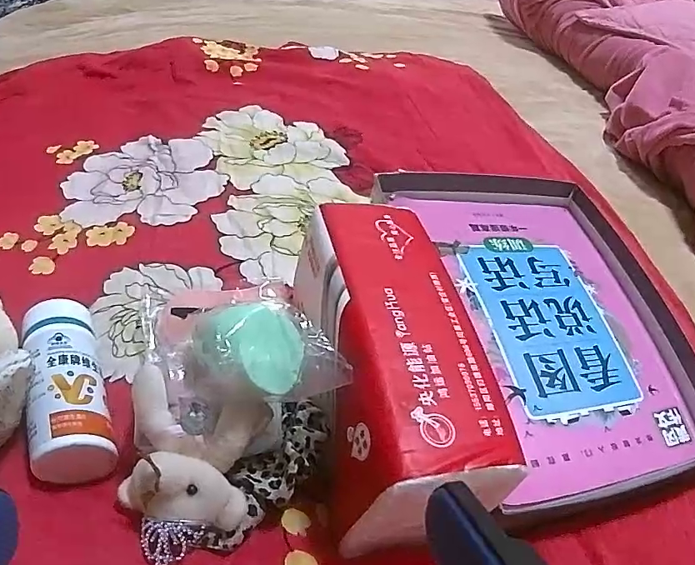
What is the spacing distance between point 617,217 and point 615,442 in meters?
0.290

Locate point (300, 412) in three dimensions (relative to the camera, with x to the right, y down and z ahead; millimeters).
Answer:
(-23, 66, 255)

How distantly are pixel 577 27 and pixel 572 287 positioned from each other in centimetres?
73.9

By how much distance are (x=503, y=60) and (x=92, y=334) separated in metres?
0.901

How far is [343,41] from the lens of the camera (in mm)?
829

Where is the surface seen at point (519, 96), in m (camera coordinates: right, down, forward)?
(0.291, -0.301, 0.764)

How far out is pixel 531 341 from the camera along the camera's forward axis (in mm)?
364

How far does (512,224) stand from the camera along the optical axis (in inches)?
18.35

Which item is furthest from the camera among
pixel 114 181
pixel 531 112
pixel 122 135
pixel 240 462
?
pixel 531 112

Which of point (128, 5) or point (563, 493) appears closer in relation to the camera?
point (563, 493)

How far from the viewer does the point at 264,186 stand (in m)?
0.463

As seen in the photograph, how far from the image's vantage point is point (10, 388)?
21.7cm

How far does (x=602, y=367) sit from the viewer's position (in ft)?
1.168

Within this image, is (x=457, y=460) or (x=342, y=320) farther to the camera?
(x=342, y=320)

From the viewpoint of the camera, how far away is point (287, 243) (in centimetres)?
39.7

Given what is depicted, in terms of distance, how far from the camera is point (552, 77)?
34.93 inches

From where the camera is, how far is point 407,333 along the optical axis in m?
0.241

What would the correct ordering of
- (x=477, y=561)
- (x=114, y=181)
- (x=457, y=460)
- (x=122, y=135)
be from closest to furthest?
(x=477, y=561), (x=457, y=460), (x=114, y=181), (x=122, y=135)

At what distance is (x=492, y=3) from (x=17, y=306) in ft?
5.029

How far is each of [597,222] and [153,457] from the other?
0.445m

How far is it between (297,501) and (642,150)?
2.157ft

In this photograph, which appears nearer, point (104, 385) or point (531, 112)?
point (104, 385)

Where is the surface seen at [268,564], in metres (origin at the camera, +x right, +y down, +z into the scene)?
(-0.032, 0.130, 0.210)
